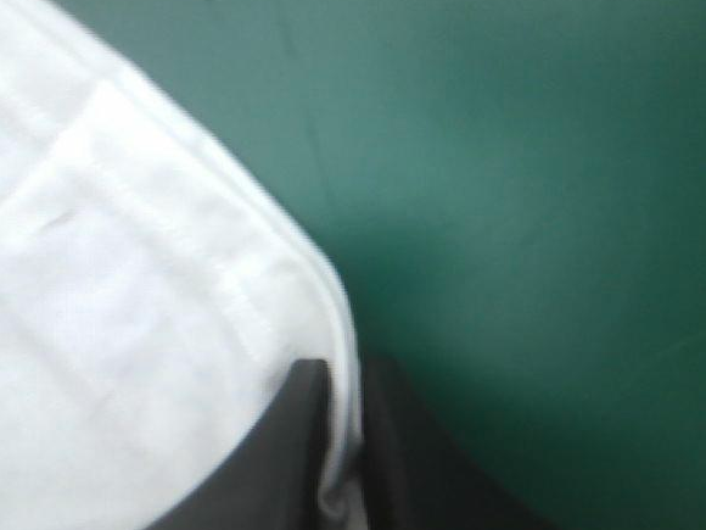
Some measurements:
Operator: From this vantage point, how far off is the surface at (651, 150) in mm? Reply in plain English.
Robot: The surface at (651, 150) lies at roughly 110 millimetres from the camera.
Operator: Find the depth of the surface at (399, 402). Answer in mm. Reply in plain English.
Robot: The camera is separated from the surface at (399, 402) by 98 millimetres.
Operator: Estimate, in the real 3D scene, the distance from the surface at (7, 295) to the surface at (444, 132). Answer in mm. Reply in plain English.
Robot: The estimated distance from the surface at (444, 132) to the surface at (7, 295) is 89 millimetres.
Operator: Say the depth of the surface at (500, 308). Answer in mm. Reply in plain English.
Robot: Relative to the camera, the surface at (500, 308) sits at a depth of 114 millimetres.
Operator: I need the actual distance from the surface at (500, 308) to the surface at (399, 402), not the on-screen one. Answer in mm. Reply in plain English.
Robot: Straight-line distance, the surface at (500, 308) to the surface at (399, 402): 29 millimetres.
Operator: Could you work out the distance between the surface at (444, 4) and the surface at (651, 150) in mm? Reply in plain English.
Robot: The surface at (444, 4) and the surface at (651, 150) are 46 millimetres apart.
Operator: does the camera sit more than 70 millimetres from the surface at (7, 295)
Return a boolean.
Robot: True
